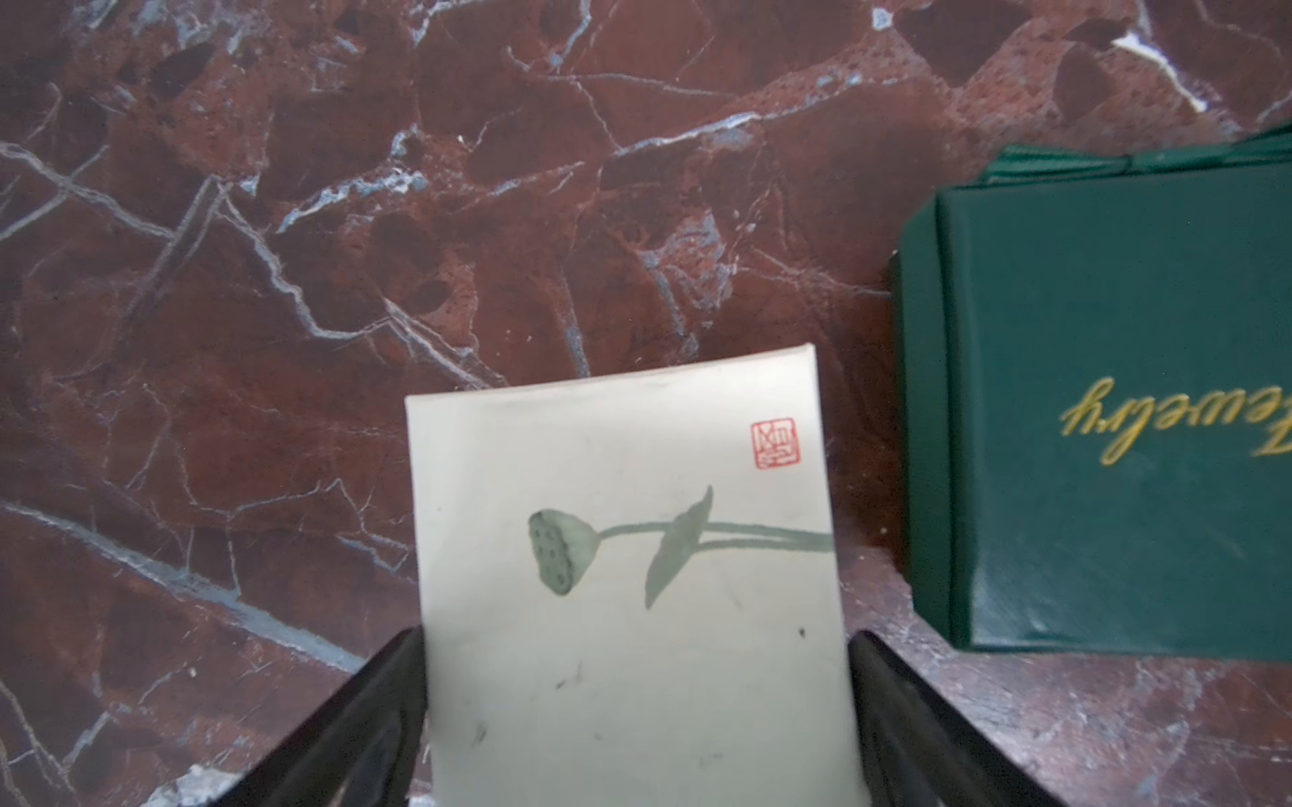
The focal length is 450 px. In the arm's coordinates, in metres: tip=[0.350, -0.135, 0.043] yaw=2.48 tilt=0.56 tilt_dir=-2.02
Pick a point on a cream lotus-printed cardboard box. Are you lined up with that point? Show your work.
Cream lotus-printed cardboard box: pixel (639, 665)
Where the gripper would land: (643, 658)
Offset right in the picture ~ 0.001 m
Offset up in the picture ~ 0.002 m
Picture right, in the arm's axes = (cos(yaw), sin(yaw)) = (cos(2.48), sin(2.48)) = (-0.789, 0.614)
Picture up, in the arm's axes = (-sin(yaw), cos(yaw)) = (-0.614, -0.789)
Move = offset right * picture right + offset up * picture up = 0.001 * (-0.789, 0.614) + 0.002 * (-0.614, -0.789) = (-0.002, -0.001) m
Goal = tip + move = (0.350, -0.135) + (-0.002, -0.001) = (0.348, -0.136) m
Length of the move = sqrt((-0.002)**2 + (-0.001)**2) = 0.002 m
Lined up (within 0.02 m)? 0.002 < 0.02, so yes
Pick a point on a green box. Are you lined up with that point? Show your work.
Green box: pixel (1097, 281)
Where the gripper would land: (643, 658)
Offset right in the picture ~ 0.087 m
Offset up in the picture ~ 0.070 m
Picture right, in the arm's axes = (cos(yaw), sin(yaw)) = (cos(2.48), sin(2.48)) = (-0.789, 0.614)
Picture up, in the arm's axes = (-sin(yaw), cos(yaw)) = (-0.614, -0.789)
Move = offset right * picture right + offset up * picture up = 0.087 * (-0.789, 0.614) + 0.070 * (-0.614, -0.789) = (-0.112, -0.002) m
Goal = tip + move = (0.350, -0.135) + (-0.112, -0.002) = (0.238, -0.137) m
Length of the move = sqrt((-0.112)**2 + (-0.002)**2) = 0.112 m
Lined up (within 0.02 m)? 0.112 >= 0.02, so no
